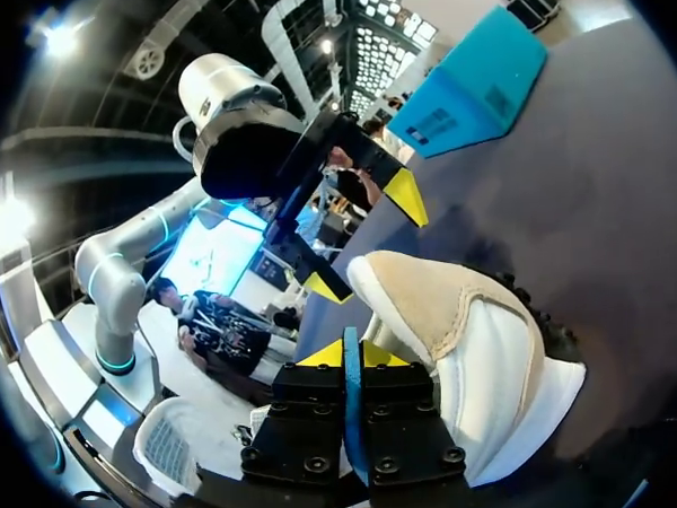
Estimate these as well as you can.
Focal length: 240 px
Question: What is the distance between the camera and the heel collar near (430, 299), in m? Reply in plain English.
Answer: The distance between the lens and the heel collar near (430, 299) is 0.070 m.

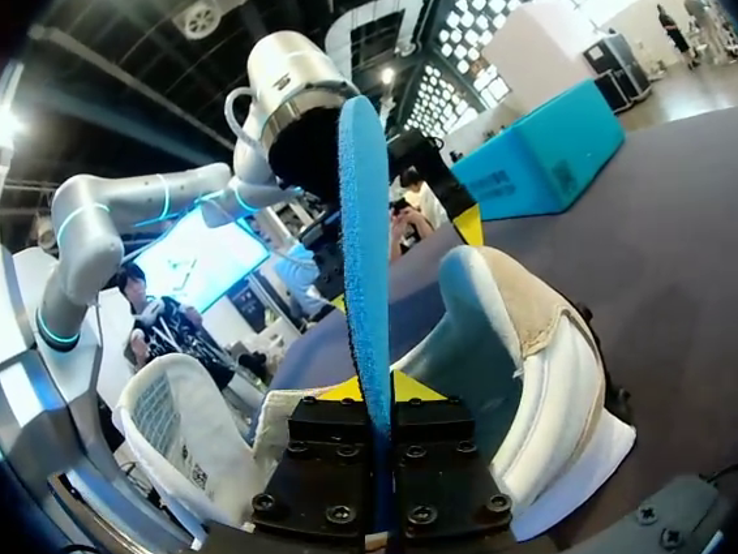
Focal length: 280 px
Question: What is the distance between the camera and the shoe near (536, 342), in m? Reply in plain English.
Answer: The distance between the lens and the shoe near (536, 342) is 0.071 m.

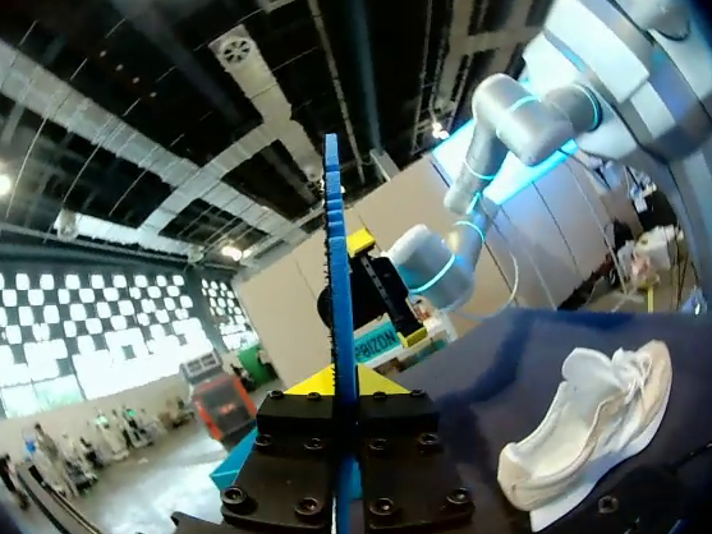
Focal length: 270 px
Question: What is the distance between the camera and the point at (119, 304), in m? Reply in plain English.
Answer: The distance between the lens and the point at (119, 304) is 5.242 m.

